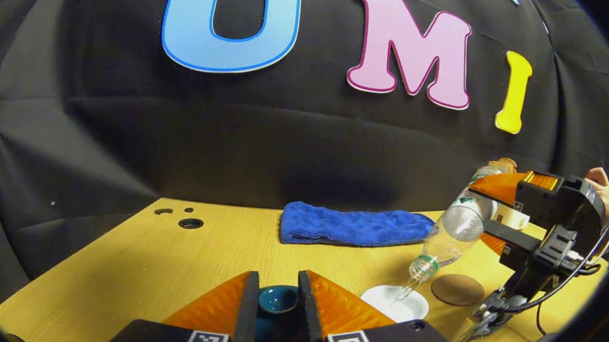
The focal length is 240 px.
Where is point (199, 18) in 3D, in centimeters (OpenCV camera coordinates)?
(-19.4, -33.7, 34.6)

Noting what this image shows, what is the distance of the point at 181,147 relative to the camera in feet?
1.624

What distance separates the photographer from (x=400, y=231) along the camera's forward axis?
1.563 feet

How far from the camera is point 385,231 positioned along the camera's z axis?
19.46 inches

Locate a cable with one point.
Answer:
(538, 316)

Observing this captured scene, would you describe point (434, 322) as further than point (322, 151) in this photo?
No

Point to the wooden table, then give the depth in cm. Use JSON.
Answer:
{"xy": [153, 265], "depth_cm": 29.2}

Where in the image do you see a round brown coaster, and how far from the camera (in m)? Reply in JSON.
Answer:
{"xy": [458, 289], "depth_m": 0.280}

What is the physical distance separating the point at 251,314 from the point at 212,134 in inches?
18.33

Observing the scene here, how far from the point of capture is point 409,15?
16.28 inches

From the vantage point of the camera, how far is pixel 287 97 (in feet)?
1.540

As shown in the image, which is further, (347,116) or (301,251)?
(347,116)

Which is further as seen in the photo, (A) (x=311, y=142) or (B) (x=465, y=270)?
(A) (x=311, y=142)

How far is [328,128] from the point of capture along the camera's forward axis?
513 mm

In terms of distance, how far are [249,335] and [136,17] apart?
2.004ft

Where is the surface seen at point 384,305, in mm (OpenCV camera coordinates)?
(111, 201, 262)

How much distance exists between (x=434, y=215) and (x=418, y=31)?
571mm

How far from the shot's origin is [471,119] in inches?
21.23

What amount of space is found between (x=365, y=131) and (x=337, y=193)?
0.185m

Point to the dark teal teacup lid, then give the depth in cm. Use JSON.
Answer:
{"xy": [277, 303], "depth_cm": 11.5}

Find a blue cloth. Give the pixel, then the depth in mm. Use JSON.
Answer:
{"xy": [356, 227], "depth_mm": 519}

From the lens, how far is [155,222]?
43.7 cm
